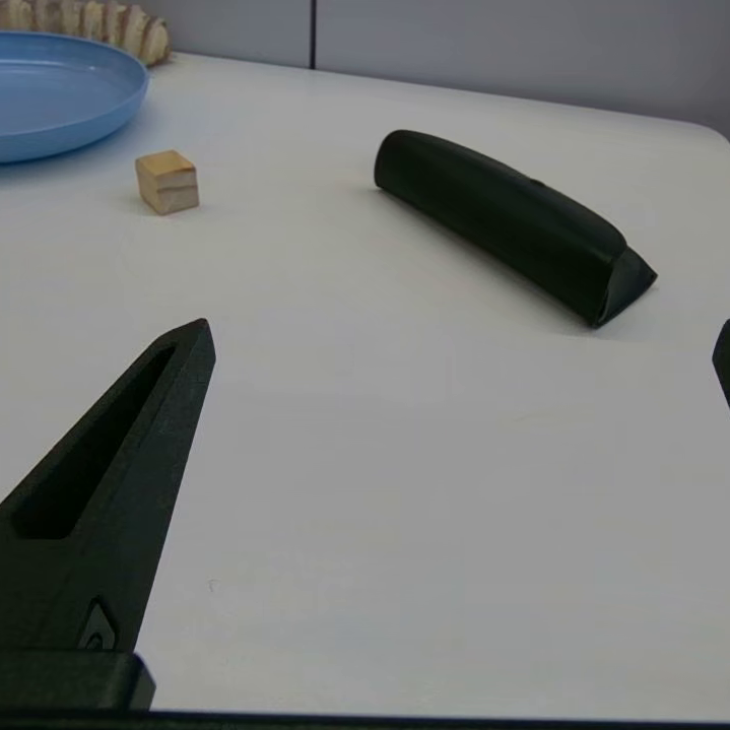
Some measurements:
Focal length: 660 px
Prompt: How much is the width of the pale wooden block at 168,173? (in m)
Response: 0.034 meters

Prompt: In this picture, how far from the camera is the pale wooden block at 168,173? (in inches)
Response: 14.5 inches

